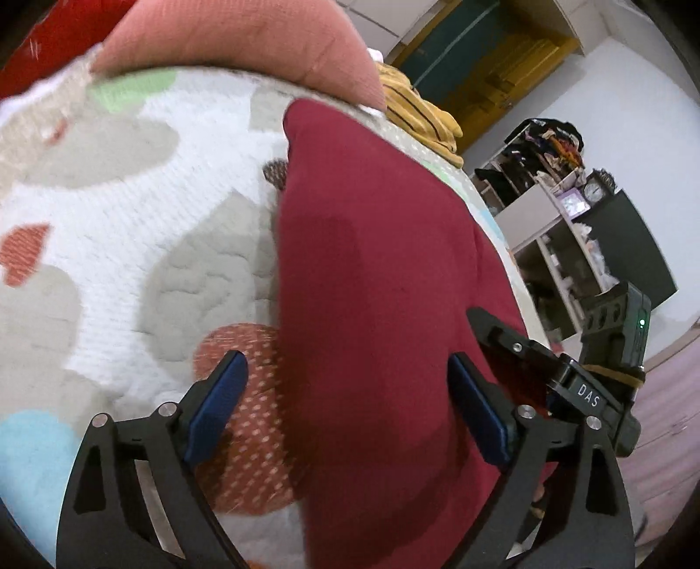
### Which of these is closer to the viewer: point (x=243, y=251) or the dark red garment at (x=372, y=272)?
The dark red garment at (x=372, y=272).

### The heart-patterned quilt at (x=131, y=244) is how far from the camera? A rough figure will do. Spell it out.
One hundred six millimetres.

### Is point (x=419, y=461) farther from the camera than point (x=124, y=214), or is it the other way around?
Point (x=124, y=214).

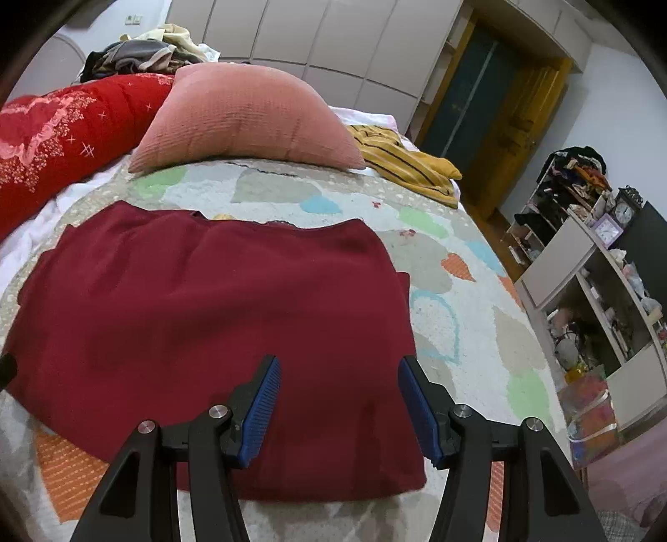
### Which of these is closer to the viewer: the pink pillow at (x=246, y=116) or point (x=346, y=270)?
Point (x=346, y=270).

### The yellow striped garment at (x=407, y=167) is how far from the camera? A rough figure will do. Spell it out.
Four hundred ninety millimetres.

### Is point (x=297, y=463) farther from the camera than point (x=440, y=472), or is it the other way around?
Point (x=440, y=472).

